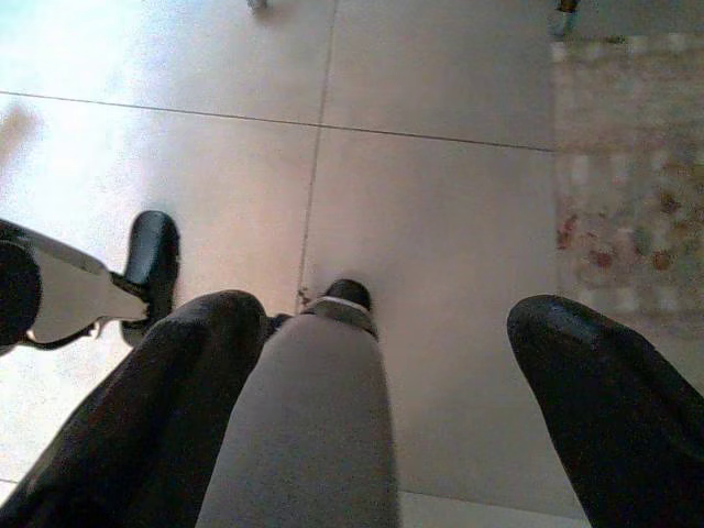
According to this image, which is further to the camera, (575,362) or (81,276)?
(81,276)

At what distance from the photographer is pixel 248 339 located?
0.322 ft

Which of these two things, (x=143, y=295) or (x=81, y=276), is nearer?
(x=81, y=276)

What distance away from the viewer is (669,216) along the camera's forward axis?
1.912 ft

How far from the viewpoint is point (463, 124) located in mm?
593

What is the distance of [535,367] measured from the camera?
3.63 inches

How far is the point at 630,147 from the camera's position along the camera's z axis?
0.590 metres

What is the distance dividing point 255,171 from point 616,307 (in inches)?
20.47

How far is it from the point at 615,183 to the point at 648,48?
0.193m

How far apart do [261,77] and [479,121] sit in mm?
300

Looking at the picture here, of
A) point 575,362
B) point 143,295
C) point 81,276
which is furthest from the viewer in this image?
point 143,295

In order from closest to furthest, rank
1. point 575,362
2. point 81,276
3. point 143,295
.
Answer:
point 575,362, point 81,276, point 143,295

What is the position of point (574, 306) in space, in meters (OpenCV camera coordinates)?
(0.043, 0.009, 0.085)

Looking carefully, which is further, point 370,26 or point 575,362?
point 370,26

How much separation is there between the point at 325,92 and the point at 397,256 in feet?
0.793

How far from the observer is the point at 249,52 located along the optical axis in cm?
60.8

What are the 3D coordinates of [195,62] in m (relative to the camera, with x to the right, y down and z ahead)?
(-0.215, -0.272, 0.613)

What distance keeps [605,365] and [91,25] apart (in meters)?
0.765

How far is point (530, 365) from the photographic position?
94 millimetres

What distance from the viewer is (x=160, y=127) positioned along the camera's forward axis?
0.620m

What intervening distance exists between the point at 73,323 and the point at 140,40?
1.411 feet

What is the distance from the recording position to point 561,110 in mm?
596

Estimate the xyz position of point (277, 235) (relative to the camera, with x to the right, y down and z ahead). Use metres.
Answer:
(-0.101, -0.032, 0.613)
